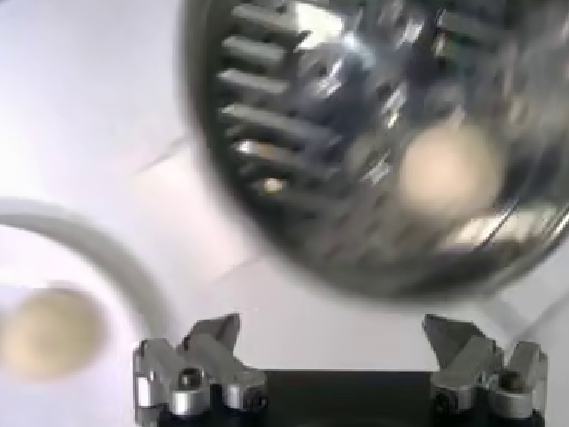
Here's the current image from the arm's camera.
i need the depth for the point at (3, 229)
(Unit: metres)
0.448

i need the depth for the point at (148, 197)
(Unit: metres)
0.475

i need the depth for the point at (221, 406)
(Unit: metres)
0.148

